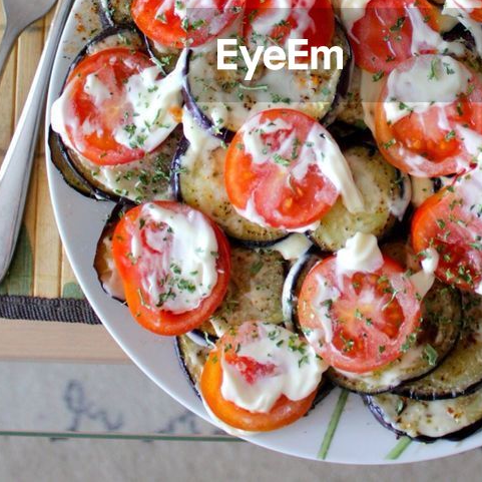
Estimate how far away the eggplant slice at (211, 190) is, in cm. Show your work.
Edges: (185, 115), (273, 242)
Real span: about 5.6 cm
Apparent span = sqrt((273 - 185)^2 + (242 - 115)^2) = 155 px
Focal length: about 1660 px
Distance = focal length * real span / apparent span = 1660 * 5.6 / 155 = 60.0 cm
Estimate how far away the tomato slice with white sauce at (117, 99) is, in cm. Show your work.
Edges: (51, 109), (182, 109)
Real span: about 4.7 cm
Apparent span = 182 - 51 = 131 px
Distance = focal length * real span / apparent span = 1660 * 4.7 / 131 = 59.6 cm
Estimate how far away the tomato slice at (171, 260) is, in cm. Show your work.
Edges: (171, 201), (171, 336)
Real span: about 4.8 cm
Apparent span = 336 - 201 = 135 px
Distance = focal length * real span / apparent span = 1660 * 4.8 / 135 = 59.0 cm
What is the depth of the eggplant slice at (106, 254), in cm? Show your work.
Edges: (119, 206), (120, 302)
Real span: about 3.6 cm
Apparent span = sqrt((120 - 119)^2 + (302 - 206)^2) = 96 px
Distance = focal length * real span / apparent span = 1660 * 3.6 / 96 = 62.2 cm
